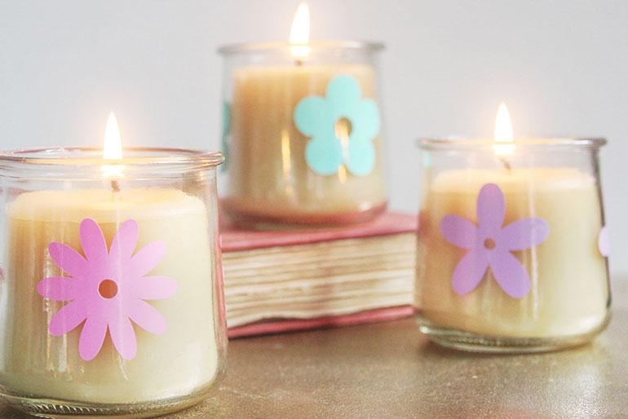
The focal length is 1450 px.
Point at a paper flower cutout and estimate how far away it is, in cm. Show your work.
Location: (107, 288)
Opposite edges: (92, 359), (125, 222)
Size in pixels = sqrt((125 - 92)**2 + (359 - 222)**2) = 141 px
True size ~ 4.3 cm
Distance = focal length * true size / size in pixels = 1450 * 4.3 / 141 = 44.2 cm
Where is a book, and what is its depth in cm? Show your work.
Location: (319, 275)
Opposite edges: (226, 287), (415, 264)
Size in pixels = sqrt((415 - 226)**2 + (287 - 264)**2) = 190 px
True size ~ 7.5 cm
Distance = focal length * true size / size in pixels = 1450 * 7.5 / 190 = 57.2 cm
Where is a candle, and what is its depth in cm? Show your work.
Location: (512, 248)
Opposite edges: (504, 106), (510, 349)
Size in pixels = sqrt((510 - 504)**2 + (349 - 106)**2) = 243 px
True size ~ 8.9 cm
Distance = focal length * true size / size in pixels = 1450 * 8.9 / 243 = 53.1 cm
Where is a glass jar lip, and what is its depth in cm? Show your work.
Location: (516, 143)
Opposite edges: (417, 143), (606, 143)
Size in pixels = 606 - 417 = 189 px
True size ~ 7.1 cm
Distance = focal length * true size / size in pixels = 1450 * 7.1 / 189 = 54.5 cm
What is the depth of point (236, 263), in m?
0.549
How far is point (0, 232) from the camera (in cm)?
46.0
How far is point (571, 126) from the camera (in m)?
0.747
